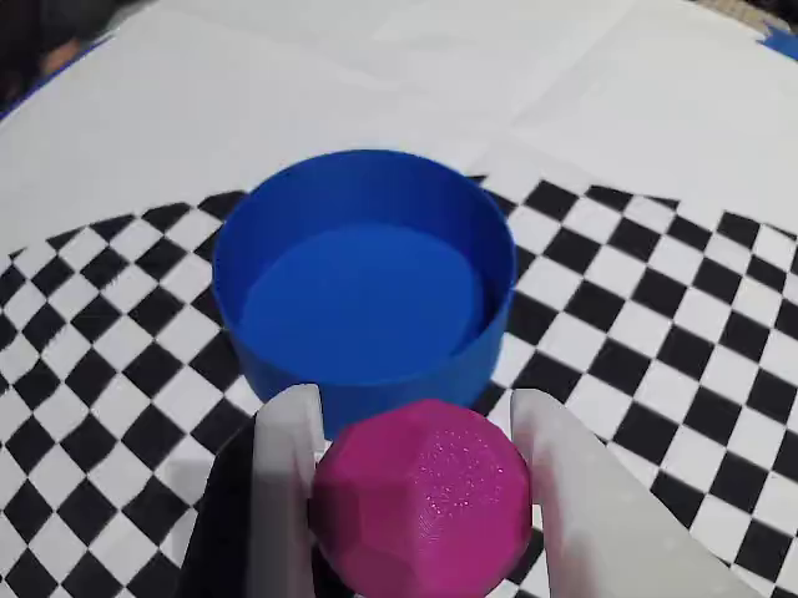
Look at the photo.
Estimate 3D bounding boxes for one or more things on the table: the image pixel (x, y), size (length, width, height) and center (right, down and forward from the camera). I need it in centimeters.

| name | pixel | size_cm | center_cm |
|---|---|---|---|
| blue round container | [380, 280] | [10.1, 9.9, 3.9] | [-1.2, -0.3, 24.0] |

